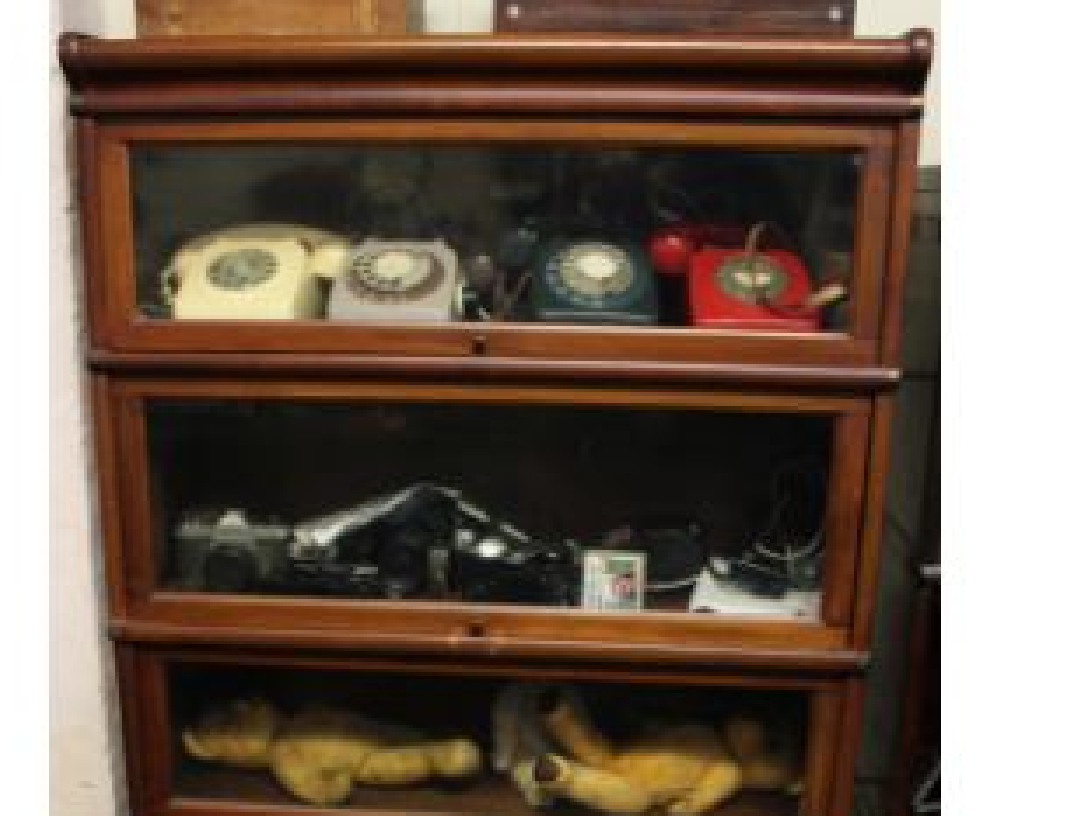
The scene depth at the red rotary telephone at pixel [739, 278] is one hundred eighty-nine centimetres.
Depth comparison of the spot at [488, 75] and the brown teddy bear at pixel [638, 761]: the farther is the brown teddy bear at pixel [638, 761].
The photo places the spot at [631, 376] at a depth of one hundred eighty-six centimetres.
